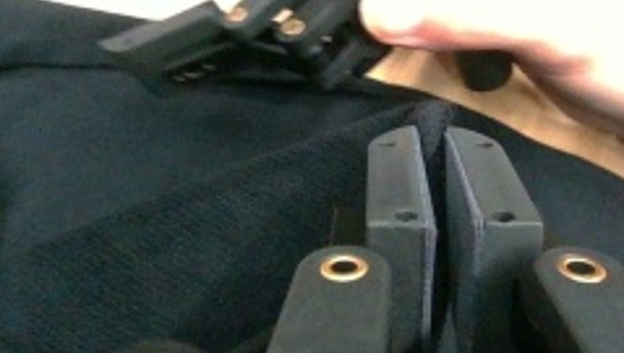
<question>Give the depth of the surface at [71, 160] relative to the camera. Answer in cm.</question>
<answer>21.3</answer>
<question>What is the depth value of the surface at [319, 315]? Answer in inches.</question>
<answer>2.5</answer>
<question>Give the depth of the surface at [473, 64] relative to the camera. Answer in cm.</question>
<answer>21.9</answer>
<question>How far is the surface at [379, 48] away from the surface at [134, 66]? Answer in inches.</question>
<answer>2.9</answer>
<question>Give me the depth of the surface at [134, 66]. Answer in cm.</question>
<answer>17.3</answer>
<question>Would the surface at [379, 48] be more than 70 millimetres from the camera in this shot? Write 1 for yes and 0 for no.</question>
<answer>1</answer>
